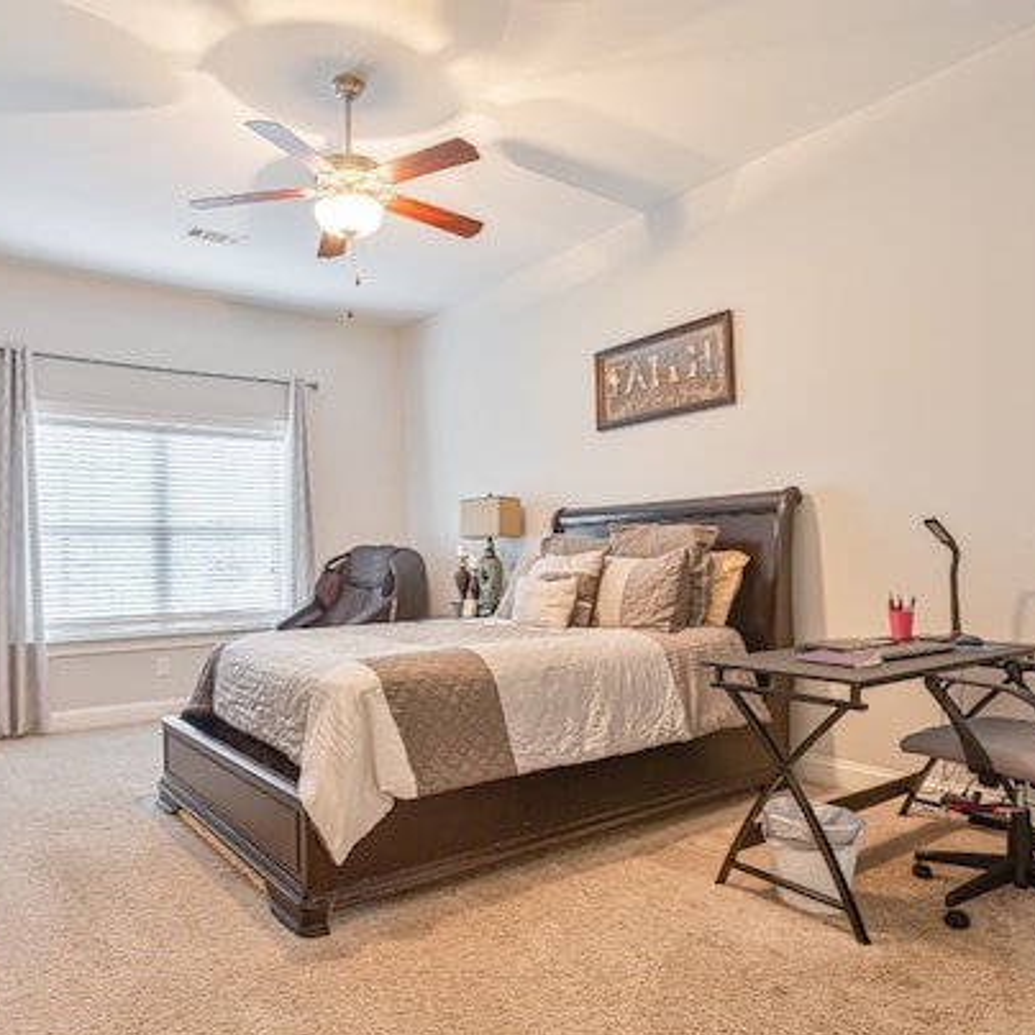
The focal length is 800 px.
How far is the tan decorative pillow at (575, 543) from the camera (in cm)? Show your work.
Opposite edges: (540, 543), (609, 543)
True size ≈ 36.8 cm
Size in pixels = 609 - 540 = 69 px
Depth = focal length × true size / size in pixels = 800 × 36.8 / 69 = 426.7 cm
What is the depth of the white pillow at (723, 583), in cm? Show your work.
Opposite edges: (732, 549), (706, 626)
True size ≈ 36.9 cm
Size in pixels = √((732 - 706)² + (626 - 549)²) = 81 px
Depth = focal length × true size / size in pixels = 800 × 36.9 / 81 = 364.4 cm
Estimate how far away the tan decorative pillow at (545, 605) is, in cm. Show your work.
Opposite edges: (514, 601), (577, 601)
True size ≈ 29.0 cm
Size in pixels = 577 - 514 = 63 px
Depth = focal length × true size / size in pixels = 800 × 29.0 / 63 = 368.3 cm
